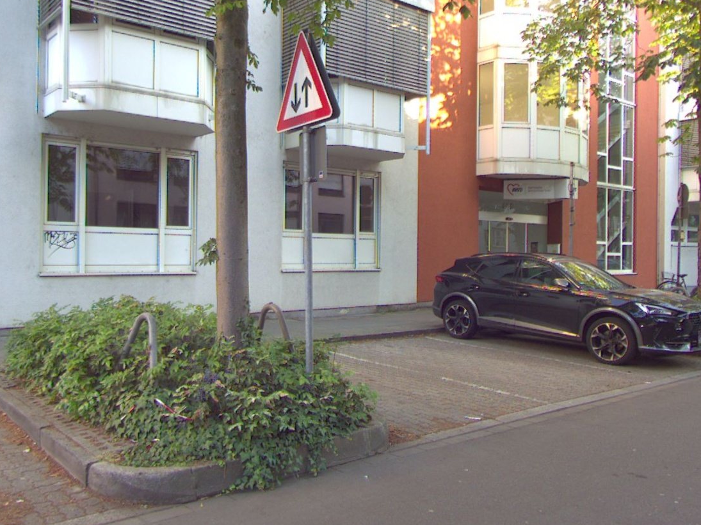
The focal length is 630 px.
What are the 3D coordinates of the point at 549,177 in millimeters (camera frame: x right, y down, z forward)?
(5304, -2211, 17647)

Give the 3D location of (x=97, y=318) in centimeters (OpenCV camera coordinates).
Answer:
(-246, 52, 593)

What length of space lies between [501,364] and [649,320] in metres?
2.23

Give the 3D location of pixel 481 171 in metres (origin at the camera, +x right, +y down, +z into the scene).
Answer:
(3.43, -2.35, 17.23)

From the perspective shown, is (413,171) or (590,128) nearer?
(413,171)

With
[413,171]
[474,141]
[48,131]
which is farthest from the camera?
[474,141]

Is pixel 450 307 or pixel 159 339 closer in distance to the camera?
pixel 159 339

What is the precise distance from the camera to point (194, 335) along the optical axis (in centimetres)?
564

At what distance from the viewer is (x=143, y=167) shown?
13533 mm

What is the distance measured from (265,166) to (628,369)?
6.98m

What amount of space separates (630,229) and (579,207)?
3.68 meters

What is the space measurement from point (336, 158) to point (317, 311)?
10.4ft

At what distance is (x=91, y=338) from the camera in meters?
5.04

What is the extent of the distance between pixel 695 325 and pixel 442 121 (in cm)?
829

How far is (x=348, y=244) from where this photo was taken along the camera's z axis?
1390 cm

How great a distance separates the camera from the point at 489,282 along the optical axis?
11091mm

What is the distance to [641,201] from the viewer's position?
942 inches

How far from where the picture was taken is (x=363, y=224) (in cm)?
1589

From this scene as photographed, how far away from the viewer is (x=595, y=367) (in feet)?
29.3

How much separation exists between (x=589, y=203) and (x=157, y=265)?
609 inches

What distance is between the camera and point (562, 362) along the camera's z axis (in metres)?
9.17

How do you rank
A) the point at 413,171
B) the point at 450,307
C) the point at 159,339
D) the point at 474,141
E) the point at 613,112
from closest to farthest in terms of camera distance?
the point at 159,339
the point at 450,307
the point at 413,171
the point at 474,141
the point at 613,112

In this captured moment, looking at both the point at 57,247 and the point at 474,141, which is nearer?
the point at 57,247
